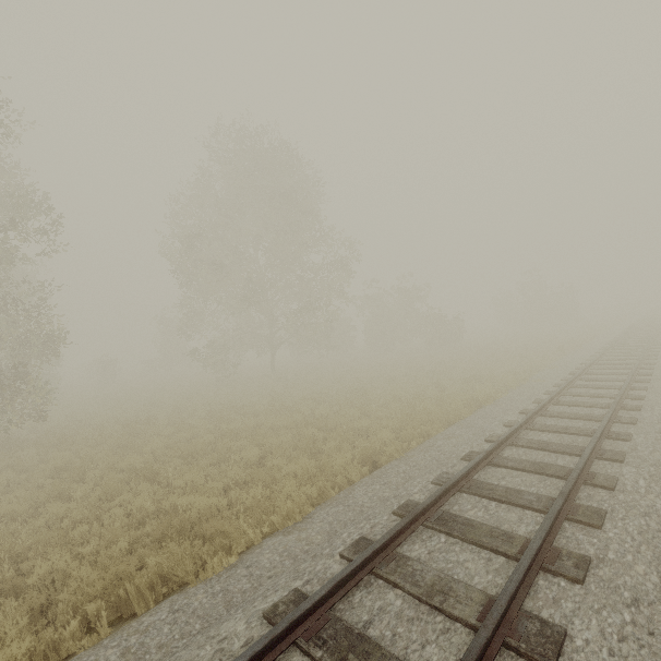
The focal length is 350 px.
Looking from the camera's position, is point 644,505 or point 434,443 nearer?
point 644,505

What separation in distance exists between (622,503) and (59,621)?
811 centimetres

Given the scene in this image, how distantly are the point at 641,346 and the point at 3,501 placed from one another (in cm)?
2733

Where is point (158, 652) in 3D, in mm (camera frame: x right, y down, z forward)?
(-1838, 3452, 3659)

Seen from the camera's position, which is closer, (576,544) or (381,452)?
(576,544)

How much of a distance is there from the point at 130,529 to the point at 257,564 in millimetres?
3029

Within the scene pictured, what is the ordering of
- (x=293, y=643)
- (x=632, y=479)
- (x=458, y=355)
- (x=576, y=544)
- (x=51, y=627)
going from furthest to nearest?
1. (x=458, y=355)
2. (x=632, y=479)
3. (x=51, y=627)
4. (x=576, y=544)
5. (x=293, y=643)

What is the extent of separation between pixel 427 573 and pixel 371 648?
3.81 ft

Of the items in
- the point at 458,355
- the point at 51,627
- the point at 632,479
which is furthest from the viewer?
the point at 458,355

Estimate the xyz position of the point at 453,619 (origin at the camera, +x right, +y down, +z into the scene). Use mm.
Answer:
(1243, 2933, 3482)

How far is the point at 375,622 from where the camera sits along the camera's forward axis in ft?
11.7

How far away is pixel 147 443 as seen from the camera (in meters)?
11.9

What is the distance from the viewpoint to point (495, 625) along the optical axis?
3127 millimetres

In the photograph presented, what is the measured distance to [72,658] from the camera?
13.0ft

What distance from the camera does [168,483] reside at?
890 centimetres

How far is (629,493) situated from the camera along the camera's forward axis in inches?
211

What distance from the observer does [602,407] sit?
31.0 feet

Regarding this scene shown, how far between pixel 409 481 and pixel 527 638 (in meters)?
3.71

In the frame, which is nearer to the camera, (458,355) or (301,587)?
(301,587)

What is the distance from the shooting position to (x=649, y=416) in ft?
28.0

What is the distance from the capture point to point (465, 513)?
5.31 metres
